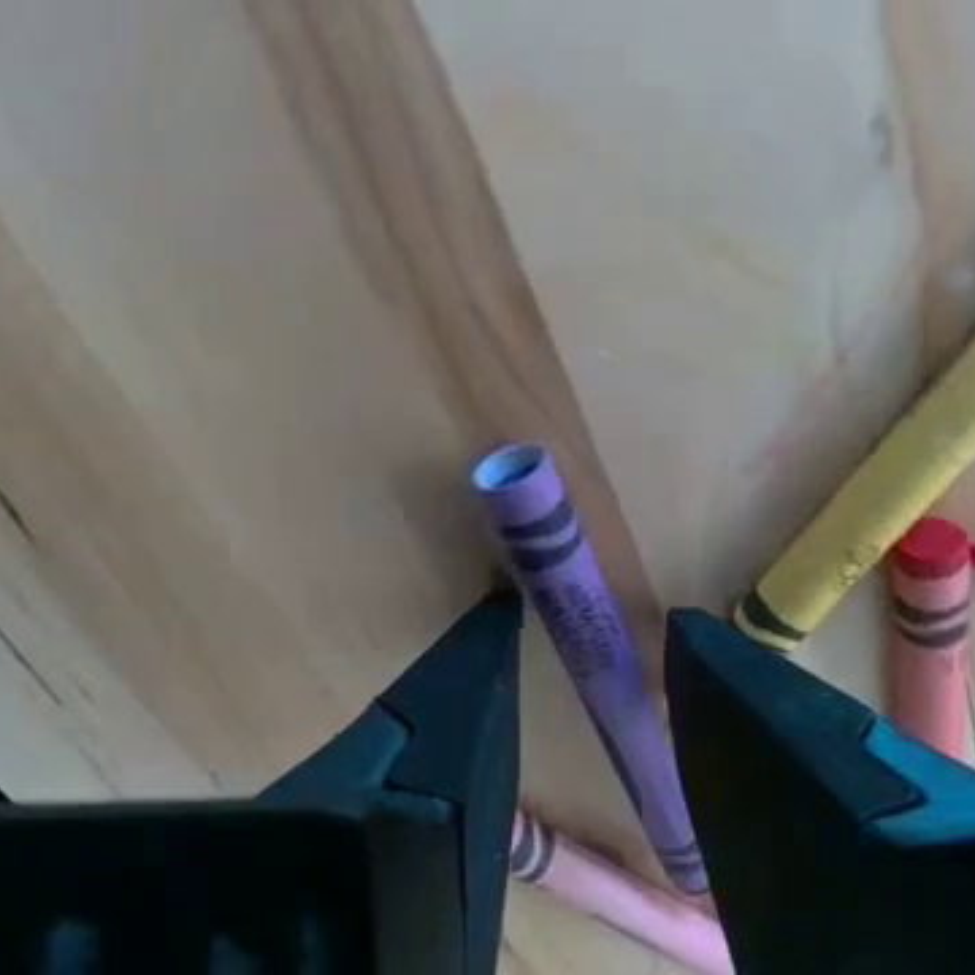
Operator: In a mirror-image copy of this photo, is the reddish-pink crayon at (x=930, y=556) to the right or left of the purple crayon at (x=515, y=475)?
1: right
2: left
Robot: 2
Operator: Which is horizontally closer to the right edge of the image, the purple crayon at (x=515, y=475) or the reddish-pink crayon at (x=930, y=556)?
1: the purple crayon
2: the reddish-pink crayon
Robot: 2
